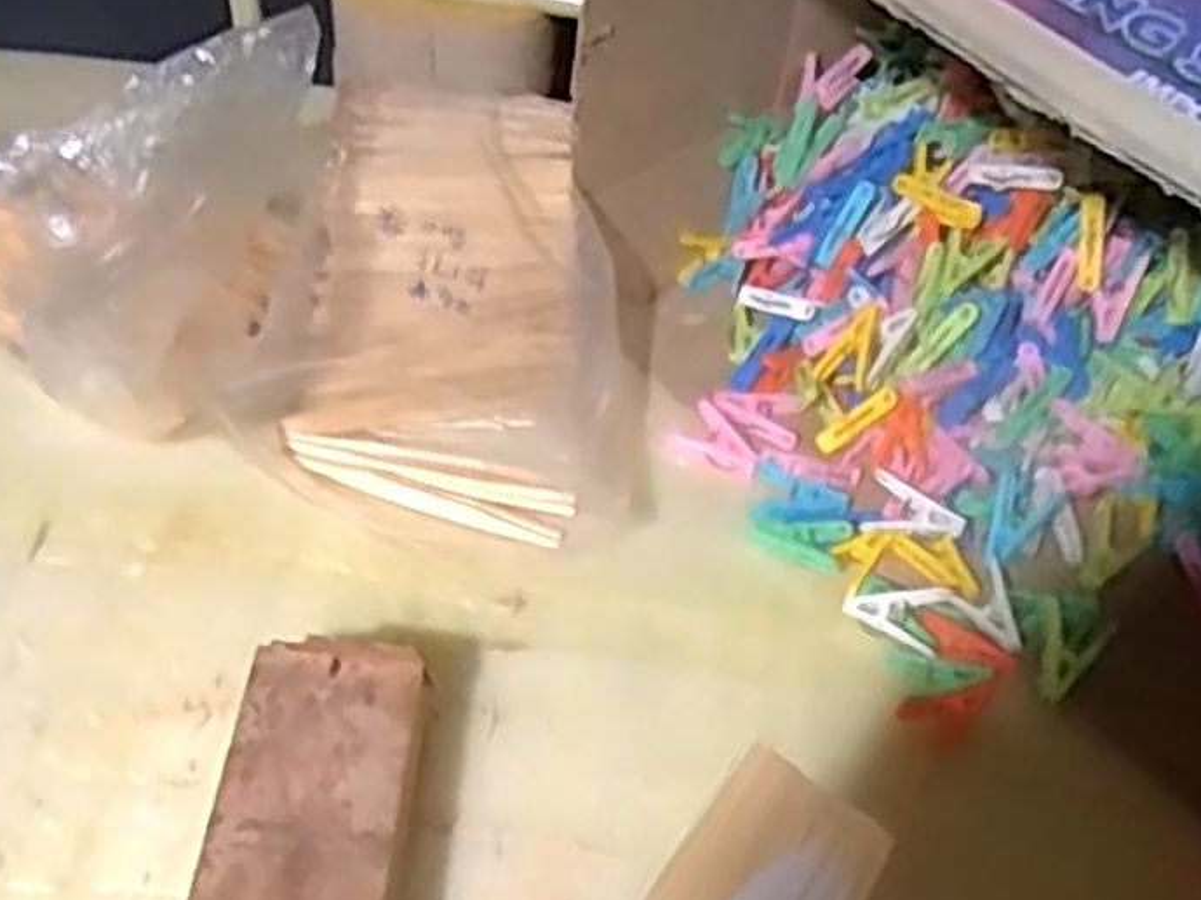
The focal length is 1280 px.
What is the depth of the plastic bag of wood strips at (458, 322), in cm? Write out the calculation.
Edges: (436, 89), (439, 548)
Physical size ~ 28.0 cm
Size in the image = sqrt((439 - 436)**2 + (548 - 89)**2) = 459 px
Depth = focal length * physical size / size in the image = 1280 * 28.0 / 459 = 78.1 cm
